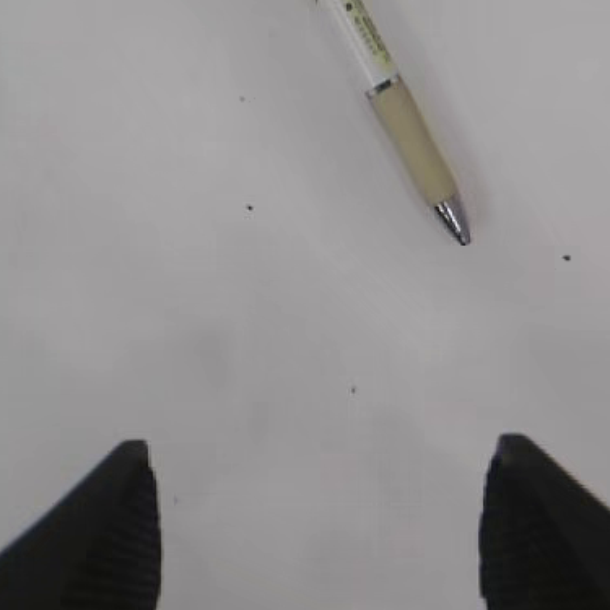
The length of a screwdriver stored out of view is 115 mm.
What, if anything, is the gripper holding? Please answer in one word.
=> Nothing
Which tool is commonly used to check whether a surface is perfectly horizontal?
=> A spirit level
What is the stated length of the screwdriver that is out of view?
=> 115 mm
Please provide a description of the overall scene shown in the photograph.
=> A pen with a white barrel, a beige grip and a silver tip lies at an angle on a pale surface, with its upper end cut off by the top edge of the photograph. The surface bears several small dark specks. Two dark gripper fingers are visible at the lower left and lower right.
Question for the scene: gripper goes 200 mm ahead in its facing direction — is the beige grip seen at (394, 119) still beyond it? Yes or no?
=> no
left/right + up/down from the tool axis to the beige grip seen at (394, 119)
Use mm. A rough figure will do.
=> right by 26 mm, then up by 23 mm
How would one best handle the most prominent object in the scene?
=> Grasp it gently across the beige section.
